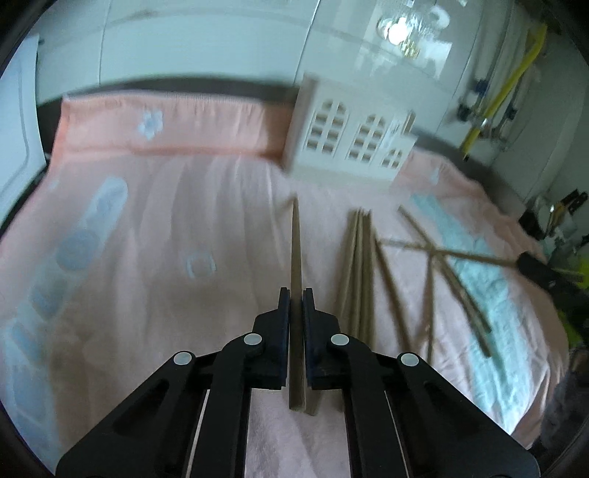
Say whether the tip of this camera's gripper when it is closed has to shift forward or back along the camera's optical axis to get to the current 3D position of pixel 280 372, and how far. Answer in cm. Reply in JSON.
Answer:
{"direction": "back", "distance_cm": 6.4}

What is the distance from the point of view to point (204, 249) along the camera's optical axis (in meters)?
0.186

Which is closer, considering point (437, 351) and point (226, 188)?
point (437, 351)

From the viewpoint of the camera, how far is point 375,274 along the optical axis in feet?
0.722

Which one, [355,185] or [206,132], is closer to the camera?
[206,132]

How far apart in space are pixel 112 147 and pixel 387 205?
438 mm

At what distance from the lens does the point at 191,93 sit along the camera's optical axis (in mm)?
249

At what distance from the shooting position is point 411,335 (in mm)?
177

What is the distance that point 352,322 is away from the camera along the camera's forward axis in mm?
173

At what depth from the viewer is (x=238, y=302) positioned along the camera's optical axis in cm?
16.2

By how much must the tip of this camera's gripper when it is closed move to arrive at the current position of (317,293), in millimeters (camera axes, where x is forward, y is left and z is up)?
(57, -18, -12)

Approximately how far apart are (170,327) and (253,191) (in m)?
0.179

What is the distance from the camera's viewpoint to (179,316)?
14.0 centimetres

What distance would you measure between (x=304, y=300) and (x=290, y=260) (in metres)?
0.094

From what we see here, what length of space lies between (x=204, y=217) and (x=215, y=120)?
0.159 m

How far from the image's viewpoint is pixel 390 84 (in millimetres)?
311

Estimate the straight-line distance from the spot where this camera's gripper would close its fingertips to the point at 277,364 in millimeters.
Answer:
61

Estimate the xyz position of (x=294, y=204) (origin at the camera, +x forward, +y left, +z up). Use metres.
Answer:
(0.259, 0.003, 0.039)

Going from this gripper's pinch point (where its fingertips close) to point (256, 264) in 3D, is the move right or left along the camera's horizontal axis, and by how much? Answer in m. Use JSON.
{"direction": "left", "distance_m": 0.034}

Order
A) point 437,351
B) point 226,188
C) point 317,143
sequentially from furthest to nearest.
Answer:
1. point 317,143
2. point 226,188
3. point 437,351

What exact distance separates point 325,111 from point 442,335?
0.940ft

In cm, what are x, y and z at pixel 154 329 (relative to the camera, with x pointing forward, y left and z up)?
(12.6, 9.9, -6.4)

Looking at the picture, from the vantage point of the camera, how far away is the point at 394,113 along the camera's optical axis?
0.252 m

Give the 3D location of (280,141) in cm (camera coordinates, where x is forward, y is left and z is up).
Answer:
(31.7, 2.4, 14.5)

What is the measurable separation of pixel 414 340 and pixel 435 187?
1.343ft

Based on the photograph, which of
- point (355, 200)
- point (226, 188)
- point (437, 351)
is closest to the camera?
point (437, 351)

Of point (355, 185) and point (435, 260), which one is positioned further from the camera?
point (355, 185)
